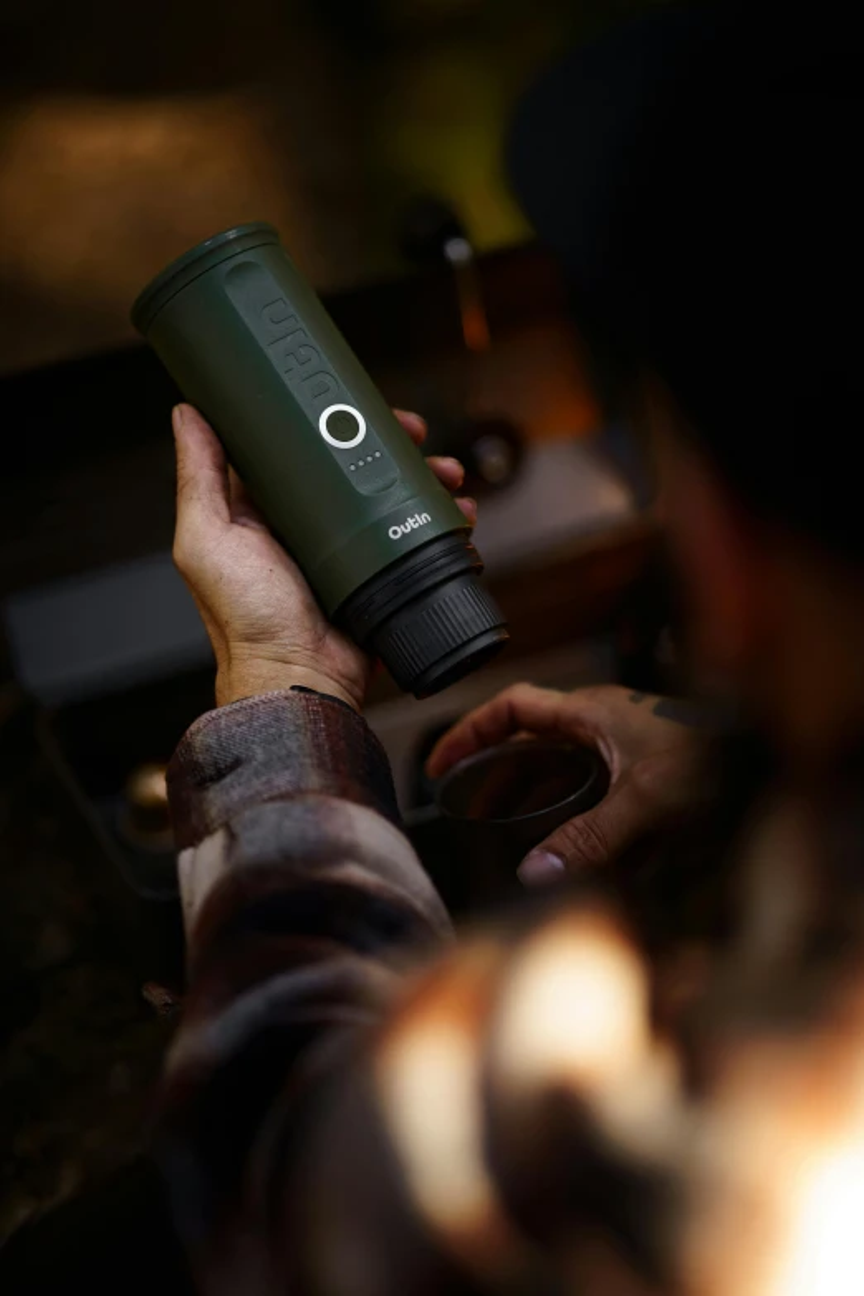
With the gripper opened to 5 inches, will the black bottle cap fit between the fingers? True or false? -> true
Give me the range from the camera to the black cup. (Unit: inches) A rough figure will do. -> approximately 33 inches
distance from camera to the black bottle cap in inches? A rough figure will do. -> approximately 31 inches
camera to the jacket cuff distance pls
(Unit: inches) A rough figure will do. -> approximately 29 inches
